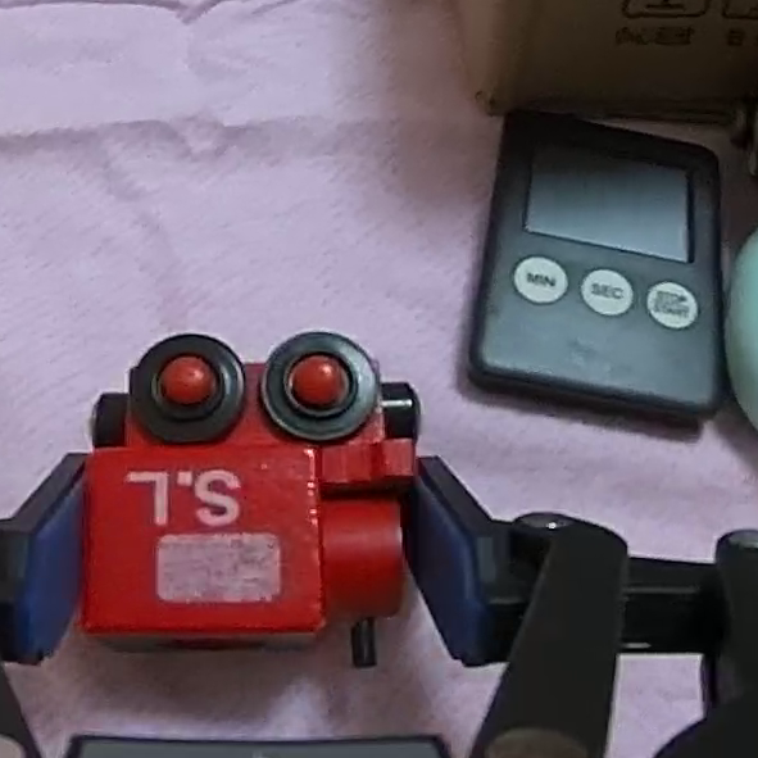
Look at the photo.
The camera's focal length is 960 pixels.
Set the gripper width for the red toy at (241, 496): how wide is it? Probably around 4.7 centimetres.
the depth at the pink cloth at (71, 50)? 23.7 centimetres or so.
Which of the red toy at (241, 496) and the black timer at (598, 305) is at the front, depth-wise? The red toy.
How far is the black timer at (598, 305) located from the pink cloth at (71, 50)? About 14.2 centimetres, straight-line.
